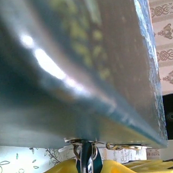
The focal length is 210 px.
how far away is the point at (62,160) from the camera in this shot 162 mm
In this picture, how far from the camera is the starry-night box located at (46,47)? 41 mm
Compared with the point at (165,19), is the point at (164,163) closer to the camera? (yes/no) Yes
